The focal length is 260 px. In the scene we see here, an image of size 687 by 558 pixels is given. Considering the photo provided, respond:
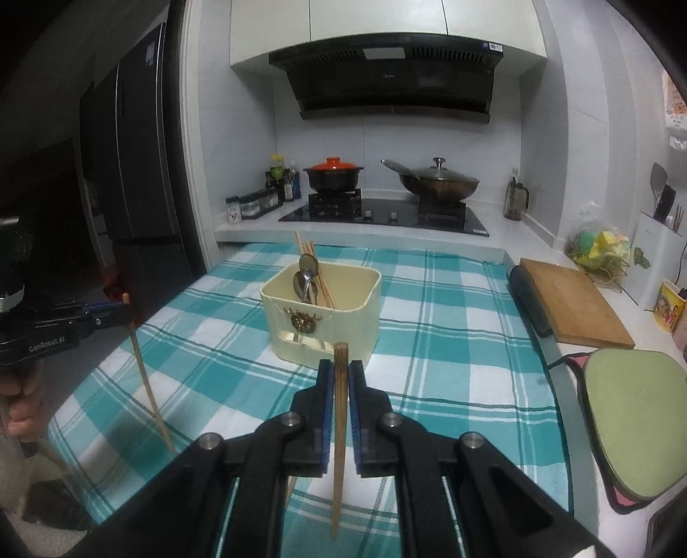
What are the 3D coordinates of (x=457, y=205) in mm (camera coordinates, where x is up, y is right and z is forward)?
(337, 438, 861)

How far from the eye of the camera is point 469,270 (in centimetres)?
65.8

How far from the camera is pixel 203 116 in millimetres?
715

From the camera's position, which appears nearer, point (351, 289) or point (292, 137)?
point (351, 289)

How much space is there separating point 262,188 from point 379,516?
4.344 feet

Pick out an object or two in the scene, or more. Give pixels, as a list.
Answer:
- chopstick [339, 438]

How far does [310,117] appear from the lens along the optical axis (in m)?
1.072

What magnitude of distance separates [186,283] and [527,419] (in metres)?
1.258

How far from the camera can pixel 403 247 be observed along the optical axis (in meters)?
0.756

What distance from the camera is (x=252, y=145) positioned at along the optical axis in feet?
3.421

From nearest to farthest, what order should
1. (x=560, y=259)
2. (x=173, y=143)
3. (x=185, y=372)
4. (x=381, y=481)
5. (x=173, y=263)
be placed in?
(x=381, y=481)
(x=185, y=372)
(x=560, y=259)
(x=173, y=143)
(x=173, y=263)

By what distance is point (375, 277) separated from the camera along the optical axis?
1.350 feet

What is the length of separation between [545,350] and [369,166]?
1.136 meters

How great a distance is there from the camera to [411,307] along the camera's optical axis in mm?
528

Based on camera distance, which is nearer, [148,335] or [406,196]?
[148,335]

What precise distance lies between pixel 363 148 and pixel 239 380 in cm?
118.4

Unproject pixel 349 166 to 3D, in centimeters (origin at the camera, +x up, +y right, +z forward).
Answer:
(51.7, 4.2, 95.5)

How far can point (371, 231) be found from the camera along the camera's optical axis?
797 millimetres
